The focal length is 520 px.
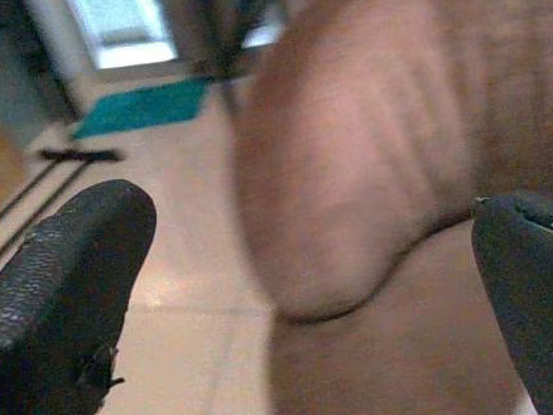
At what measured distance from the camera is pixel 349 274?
584 mm

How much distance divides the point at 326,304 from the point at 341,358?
0.061m

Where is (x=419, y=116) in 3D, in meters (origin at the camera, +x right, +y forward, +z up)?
(0.170, 0.604, 0.108)

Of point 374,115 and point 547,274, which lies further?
point 374,115

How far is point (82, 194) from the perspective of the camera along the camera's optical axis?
8.6 centimetres

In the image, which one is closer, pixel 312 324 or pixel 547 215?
pixel 547 215

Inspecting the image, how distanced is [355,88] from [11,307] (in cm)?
54.1

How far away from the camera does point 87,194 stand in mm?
86

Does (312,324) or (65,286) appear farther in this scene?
(312,324)

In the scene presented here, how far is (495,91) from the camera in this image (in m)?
0.614

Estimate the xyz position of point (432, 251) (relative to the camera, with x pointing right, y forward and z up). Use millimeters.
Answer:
(204, 676, -58)

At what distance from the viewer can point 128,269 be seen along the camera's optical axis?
0.283 ft

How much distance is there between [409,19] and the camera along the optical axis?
1.943ft

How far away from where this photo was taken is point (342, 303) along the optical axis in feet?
1.975

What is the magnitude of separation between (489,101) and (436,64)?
0.082 metres

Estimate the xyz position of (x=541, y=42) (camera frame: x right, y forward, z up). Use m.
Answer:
(0.313, 0.594, 0.195)

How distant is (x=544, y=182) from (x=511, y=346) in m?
0.649

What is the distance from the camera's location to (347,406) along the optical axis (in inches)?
21.38

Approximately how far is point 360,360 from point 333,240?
0.446 feet

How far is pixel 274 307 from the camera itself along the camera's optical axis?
612mm

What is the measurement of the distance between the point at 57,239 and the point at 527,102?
0.652 metres
